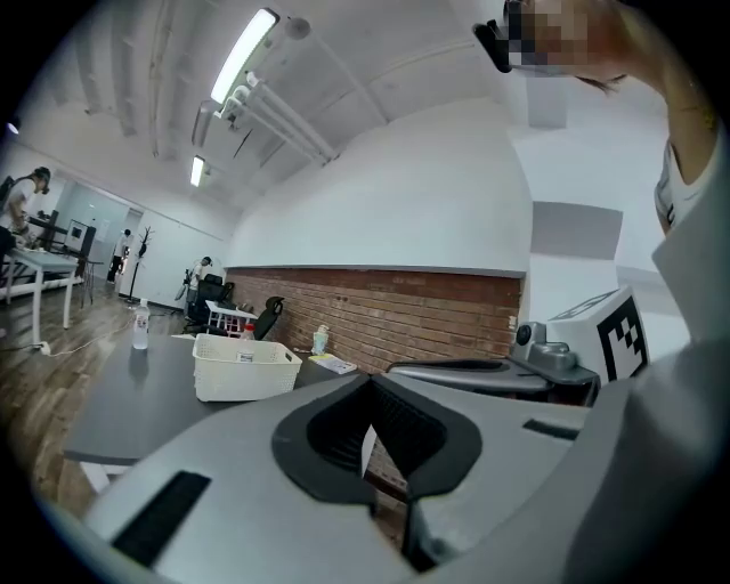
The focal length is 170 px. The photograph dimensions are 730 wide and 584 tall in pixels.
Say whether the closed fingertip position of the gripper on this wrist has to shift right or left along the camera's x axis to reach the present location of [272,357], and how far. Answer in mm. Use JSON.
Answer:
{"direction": "left", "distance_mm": 445}

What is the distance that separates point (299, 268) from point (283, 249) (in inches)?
12.90

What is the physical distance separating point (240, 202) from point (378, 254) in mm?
4758

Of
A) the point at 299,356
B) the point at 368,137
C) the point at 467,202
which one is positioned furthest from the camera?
the point at 368,137

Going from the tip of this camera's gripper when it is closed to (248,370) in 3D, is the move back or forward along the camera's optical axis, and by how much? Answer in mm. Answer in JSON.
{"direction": "forward", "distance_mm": 334}

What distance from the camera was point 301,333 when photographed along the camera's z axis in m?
1.49

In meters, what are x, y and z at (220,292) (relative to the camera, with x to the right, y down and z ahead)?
(-2.833, 0.050, 2.782)

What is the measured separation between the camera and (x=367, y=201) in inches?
48.98

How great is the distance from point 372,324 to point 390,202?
841 millimetres

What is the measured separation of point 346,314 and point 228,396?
0.92 meters

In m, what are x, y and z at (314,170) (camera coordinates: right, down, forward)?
(-0.705, -1.616, 2.011)

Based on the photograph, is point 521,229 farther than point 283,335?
No

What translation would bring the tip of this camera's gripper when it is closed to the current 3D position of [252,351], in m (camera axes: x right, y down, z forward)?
(-0.430, 0.177, 0.445)

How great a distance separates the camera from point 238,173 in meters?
2.62

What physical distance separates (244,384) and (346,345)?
800 millimetres

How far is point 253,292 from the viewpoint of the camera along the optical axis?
7.818 ft

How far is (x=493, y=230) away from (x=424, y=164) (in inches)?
27.85

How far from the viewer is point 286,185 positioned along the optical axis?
2.46 m

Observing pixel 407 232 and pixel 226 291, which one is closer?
pixel 407 232

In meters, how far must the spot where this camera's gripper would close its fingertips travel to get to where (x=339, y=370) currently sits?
0.97

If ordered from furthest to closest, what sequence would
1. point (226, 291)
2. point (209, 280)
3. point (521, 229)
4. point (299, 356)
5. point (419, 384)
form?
point (226, 291) > point (209, 280) > point (299, 356) > point (521, 229) > point (419, 384)

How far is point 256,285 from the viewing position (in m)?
2.39

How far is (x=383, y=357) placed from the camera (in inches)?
40.08

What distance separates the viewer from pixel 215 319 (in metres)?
2.15

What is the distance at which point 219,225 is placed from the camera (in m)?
3.71

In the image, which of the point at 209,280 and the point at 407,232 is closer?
the point at 407,232

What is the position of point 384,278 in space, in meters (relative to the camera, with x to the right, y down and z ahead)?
(0.124, -0.075, 1.151)
